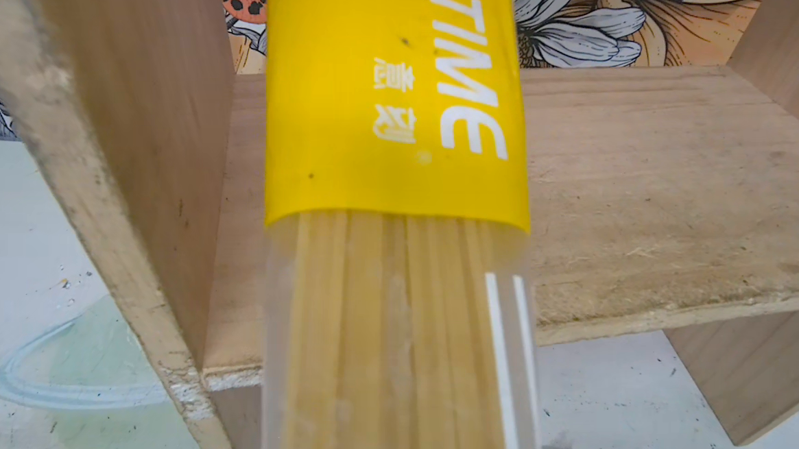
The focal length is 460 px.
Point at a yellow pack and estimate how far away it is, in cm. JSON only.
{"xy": [396, 126], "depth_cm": 9.2}
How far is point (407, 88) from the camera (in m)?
0.096
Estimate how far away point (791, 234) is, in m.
0.237
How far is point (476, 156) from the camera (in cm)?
9.6
